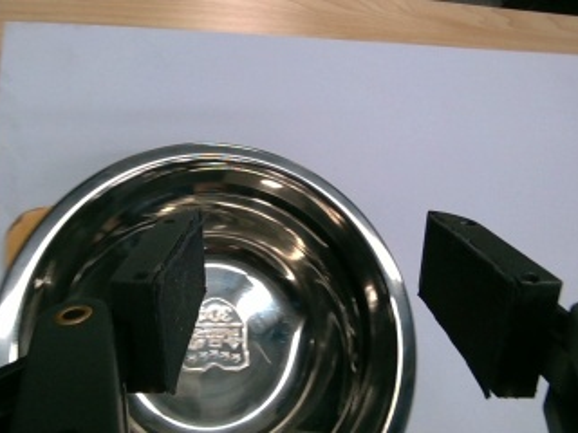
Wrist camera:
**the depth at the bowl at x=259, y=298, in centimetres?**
Its depth is about 18 cm.

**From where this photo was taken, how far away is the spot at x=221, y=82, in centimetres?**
Somewhere near 24 cm.

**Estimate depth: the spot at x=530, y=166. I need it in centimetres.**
Around 28 cm.

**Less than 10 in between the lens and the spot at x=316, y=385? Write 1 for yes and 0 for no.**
1

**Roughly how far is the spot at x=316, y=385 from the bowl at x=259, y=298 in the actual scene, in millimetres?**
roughly 45 mm

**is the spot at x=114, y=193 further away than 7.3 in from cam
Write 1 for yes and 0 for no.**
0

